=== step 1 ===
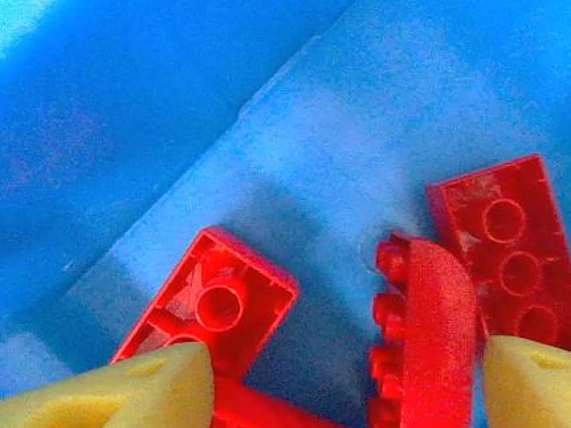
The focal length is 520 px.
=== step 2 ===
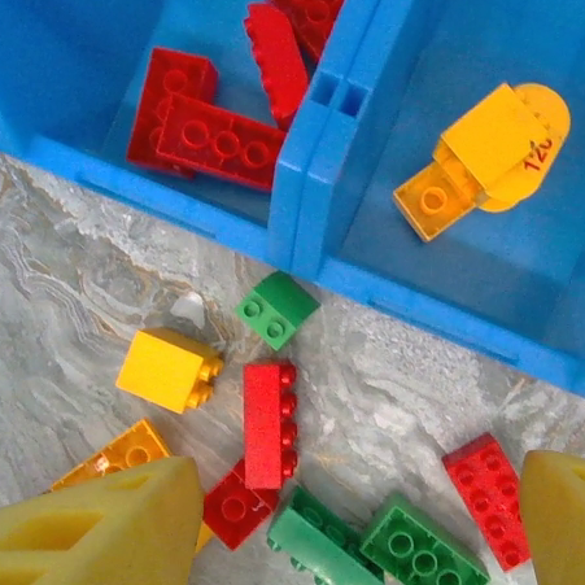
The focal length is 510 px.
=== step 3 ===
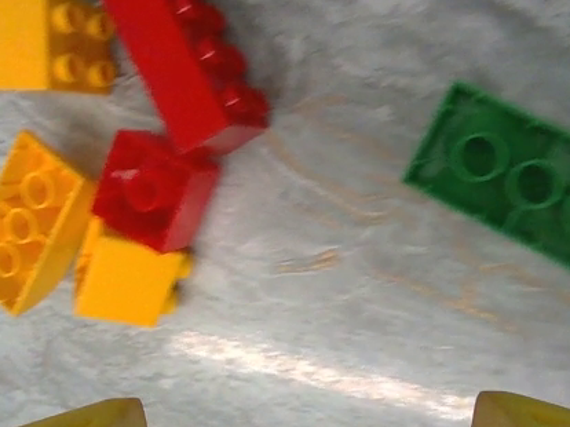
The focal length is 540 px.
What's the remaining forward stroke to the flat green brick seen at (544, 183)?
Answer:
6.4 cm.
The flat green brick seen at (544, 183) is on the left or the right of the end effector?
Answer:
Right.
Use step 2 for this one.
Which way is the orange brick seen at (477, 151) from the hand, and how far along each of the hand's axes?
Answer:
5.4 cm right, 3.1 cm up, 15.9 cm forward.
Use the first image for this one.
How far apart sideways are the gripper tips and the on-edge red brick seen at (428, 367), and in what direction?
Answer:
2.1 cm right.
